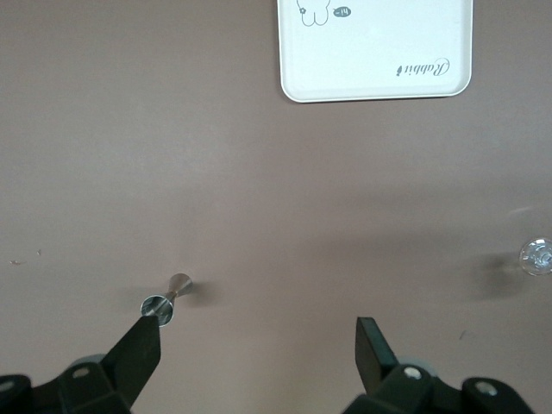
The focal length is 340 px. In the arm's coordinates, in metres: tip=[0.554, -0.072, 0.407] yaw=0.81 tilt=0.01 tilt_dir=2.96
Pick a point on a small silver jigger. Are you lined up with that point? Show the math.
Small silver jigger: at (158, 305)
Where the gripper would land: (274, 227)
Gap right in the image ~ -0.169 m
Gap up in the image ~ -0.101 m
Image right, in the arm's axes = (cos(yaw), sin(yaw)) = (cos(0.81), sin(0.81)) = (0.689, 0.724)
Image up, in the arm's axes = (-sin(yaw), cos(yaw)) = (-0.724, 0.689)
Move = gap right * image right + gap up * image up = -0.169 * (0.689, 0.724) + (-0.101) * (-0.724, 0.689) = (-0.043, -0.192) m
New position = tip + move = (0.554, -0.072) + (-0.043, -0.192) = (0.511, -0.264) m
Length of the move = sqrt((-0.043)**2 + (-0.192)**2) = 0.197 m
Lined up (within 0.02 m)? 0.197 >= 0.02, so no
